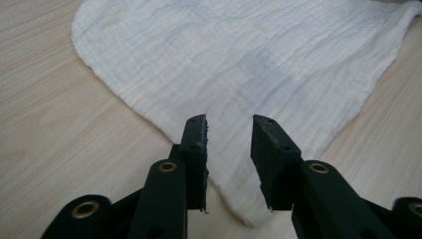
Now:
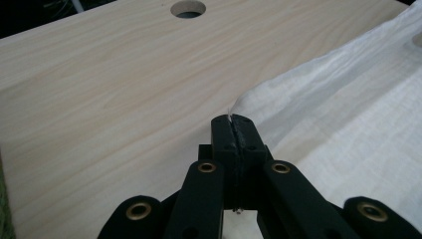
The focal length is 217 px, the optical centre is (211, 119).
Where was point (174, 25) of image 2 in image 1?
out of view
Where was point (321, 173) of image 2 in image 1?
[168, 33]
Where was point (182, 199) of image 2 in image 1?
on the gripper
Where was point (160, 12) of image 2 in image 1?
out of view
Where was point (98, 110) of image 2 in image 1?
out of view
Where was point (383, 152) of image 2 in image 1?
[218, 16]
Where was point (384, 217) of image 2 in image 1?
on the gripper
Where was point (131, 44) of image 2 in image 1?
out of view
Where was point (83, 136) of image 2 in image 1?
out of view
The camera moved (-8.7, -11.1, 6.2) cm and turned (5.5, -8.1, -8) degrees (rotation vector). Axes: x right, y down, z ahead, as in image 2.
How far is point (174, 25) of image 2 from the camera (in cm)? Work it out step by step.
Match in image 1: out of view, so can't triangulate
Depth by eye ≈ 27.9 cm
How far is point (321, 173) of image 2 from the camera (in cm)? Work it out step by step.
Match in image 1: (168, 33)
Lens distortion: small
Without the rotation = (168, 33) rotated by (-5.5, 8.1, 8) degrees = (210, 54)
Shift in y = 54 − 173 = -119 px
Pixels from centre = 54 − 119 = -65 px
Depth = (focal length × move down − pixels from centre × move ahead) ÷ shift = (217 × (-11.1) − (-65) × 6.2) ÷ (-119) = (-2408.7 − (-403)) ÷ (-119) = -2005.7 ÷ (-119) = 16.9 cm
